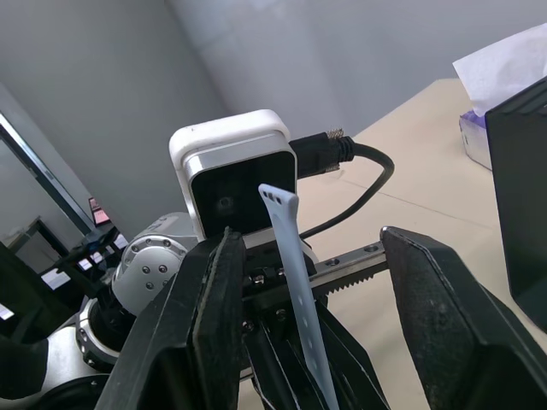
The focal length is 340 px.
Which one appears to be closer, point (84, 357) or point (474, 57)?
point (84, 357)

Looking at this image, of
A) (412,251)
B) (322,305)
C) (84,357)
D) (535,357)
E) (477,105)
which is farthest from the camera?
(477,105)

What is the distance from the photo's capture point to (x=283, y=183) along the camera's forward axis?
0.454ft

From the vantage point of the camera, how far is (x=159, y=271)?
194mm

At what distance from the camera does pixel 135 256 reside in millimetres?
194

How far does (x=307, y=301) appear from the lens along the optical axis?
0.09 metres

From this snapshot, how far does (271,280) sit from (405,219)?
30.7cm

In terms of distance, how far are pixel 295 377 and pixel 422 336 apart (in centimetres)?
4.3

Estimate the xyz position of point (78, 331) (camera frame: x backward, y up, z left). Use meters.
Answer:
(-0.232, -0.092, 0.137)

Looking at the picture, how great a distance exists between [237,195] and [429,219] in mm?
307

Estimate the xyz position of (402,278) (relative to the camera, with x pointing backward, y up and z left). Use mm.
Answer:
(-84, -19, -33)

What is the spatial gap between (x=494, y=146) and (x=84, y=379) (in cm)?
30.1

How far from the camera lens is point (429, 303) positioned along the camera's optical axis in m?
0.07

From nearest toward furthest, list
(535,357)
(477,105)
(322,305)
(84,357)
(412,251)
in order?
(535,357), (412,251), (322,305), (84,357), (477,105)

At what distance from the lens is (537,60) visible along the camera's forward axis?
0.37 metres

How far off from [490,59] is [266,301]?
41.0 centimetres

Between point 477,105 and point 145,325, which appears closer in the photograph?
point 145,325

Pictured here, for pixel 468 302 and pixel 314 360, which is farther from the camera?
pixel 314 360

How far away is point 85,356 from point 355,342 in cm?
20.3

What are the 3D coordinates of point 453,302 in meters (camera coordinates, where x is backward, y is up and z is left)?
(-0.062, -0.019, -0.034)

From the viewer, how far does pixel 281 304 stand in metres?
0.12

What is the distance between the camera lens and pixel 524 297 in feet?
0.77

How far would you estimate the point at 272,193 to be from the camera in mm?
101
